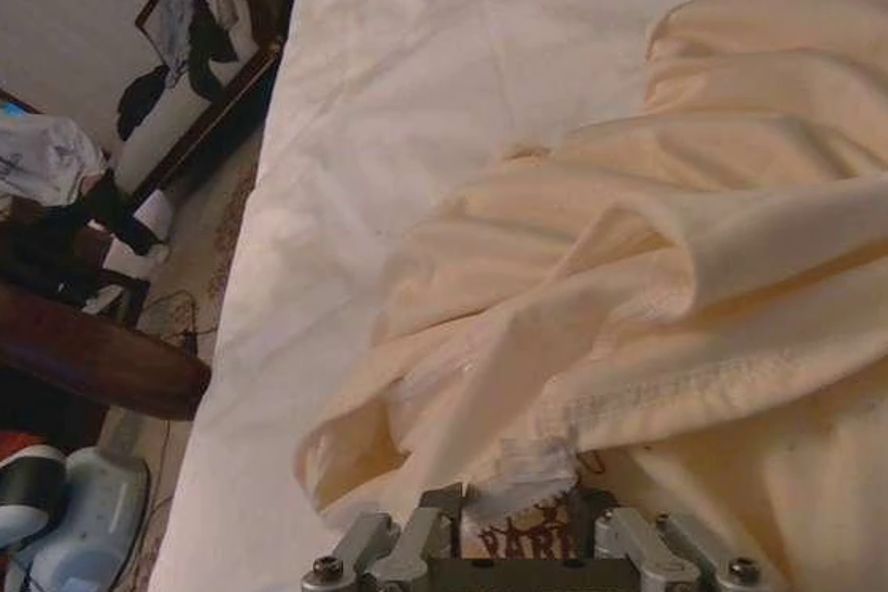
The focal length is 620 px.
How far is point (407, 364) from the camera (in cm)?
29.6
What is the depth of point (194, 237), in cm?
320.2
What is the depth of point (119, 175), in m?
3.284
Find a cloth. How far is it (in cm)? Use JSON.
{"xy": [37, 157], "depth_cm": 310.0}
